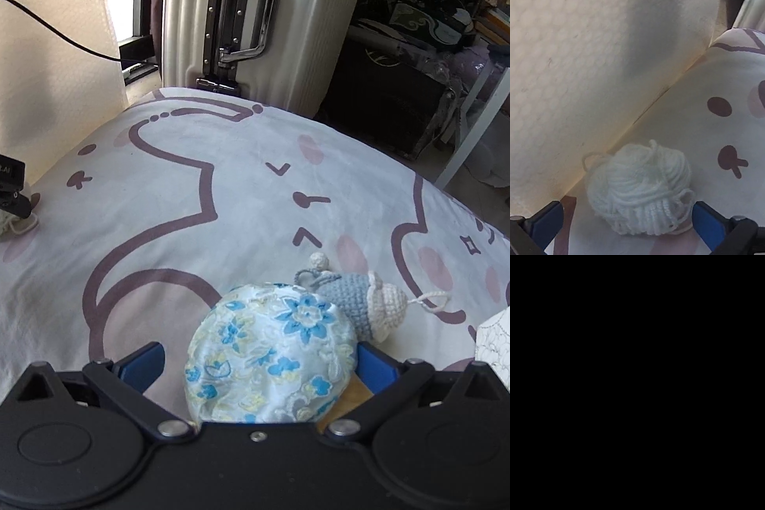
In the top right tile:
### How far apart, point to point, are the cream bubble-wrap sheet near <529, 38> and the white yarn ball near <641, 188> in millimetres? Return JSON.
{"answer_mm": 93}

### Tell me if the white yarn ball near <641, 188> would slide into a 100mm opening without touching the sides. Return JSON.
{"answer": true}

